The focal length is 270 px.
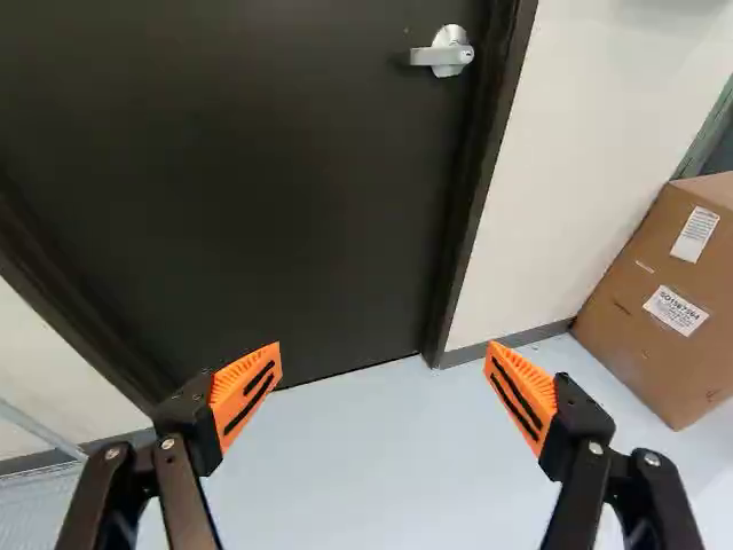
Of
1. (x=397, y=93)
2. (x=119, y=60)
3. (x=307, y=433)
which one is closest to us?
(x=119, y=60)

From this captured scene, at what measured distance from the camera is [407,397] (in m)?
1.00

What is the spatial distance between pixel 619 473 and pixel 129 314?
2.958 feet

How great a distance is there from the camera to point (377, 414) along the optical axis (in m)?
0.95

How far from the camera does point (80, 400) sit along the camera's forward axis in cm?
74.3

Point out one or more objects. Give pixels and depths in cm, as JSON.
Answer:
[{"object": "handle", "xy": [444, 53], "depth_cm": 47.1}]

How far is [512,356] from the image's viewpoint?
157 mm

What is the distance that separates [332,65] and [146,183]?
41.8 cm

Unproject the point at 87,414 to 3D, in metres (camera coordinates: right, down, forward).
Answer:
(-0.846, 0.372, 0.769)

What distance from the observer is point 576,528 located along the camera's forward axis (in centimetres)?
7.9

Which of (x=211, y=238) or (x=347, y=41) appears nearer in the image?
(x=347, y=41)

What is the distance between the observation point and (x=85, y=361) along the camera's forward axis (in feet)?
2.17

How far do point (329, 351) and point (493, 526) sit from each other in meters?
0.69

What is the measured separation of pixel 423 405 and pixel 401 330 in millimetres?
275

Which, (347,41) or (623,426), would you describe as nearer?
(347,41)

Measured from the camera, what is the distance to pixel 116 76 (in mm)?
415

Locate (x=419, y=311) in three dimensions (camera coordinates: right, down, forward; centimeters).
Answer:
(15.3, 9.0, 100.0)

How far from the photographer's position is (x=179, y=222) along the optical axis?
58.3cm
